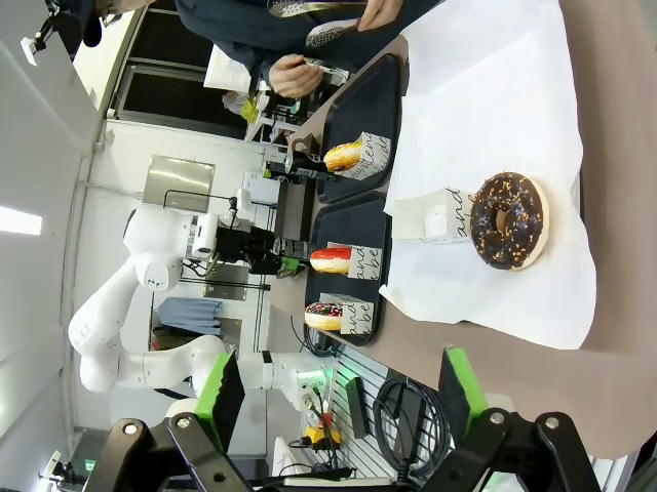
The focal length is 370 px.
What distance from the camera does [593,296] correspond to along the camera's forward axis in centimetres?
22.6

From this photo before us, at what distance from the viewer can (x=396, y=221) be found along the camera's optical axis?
441 millimetres

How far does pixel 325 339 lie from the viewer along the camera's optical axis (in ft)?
3.264

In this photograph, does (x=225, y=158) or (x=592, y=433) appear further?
(x=225, y=158)

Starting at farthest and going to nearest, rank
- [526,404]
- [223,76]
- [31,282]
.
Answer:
[31,282] → [223,76] → [526,404]

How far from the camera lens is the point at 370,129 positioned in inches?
23.33

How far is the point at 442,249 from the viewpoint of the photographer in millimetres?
408

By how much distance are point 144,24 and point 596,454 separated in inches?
202.02

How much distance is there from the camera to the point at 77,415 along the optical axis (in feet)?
11.602

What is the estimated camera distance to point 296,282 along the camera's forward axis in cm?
92.4

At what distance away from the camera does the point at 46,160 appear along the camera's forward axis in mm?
2677

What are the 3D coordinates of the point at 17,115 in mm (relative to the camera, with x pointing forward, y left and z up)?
(2054, 2375, 1111)

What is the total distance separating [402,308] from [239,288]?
3.880 metres

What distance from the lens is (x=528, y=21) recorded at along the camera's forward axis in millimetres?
288

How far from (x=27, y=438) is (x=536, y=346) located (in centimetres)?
402.7

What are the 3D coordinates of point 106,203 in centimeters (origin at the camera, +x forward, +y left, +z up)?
(369.5, 242.8, 60.9)

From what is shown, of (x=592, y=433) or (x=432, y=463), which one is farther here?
(x=432, y=463)

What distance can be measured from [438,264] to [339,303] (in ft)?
0.792

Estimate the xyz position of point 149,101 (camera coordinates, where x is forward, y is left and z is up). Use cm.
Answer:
(374.6, 199.9, 179.6)

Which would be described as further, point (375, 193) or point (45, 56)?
point (45, 56)

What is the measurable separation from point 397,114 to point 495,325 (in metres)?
0.346

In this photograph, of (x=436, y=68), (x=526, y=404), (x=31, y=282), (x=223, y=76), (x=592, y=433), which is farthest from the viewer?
(x=31, y=282)

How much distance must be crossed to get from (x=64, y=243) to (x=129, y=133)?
1.434 m
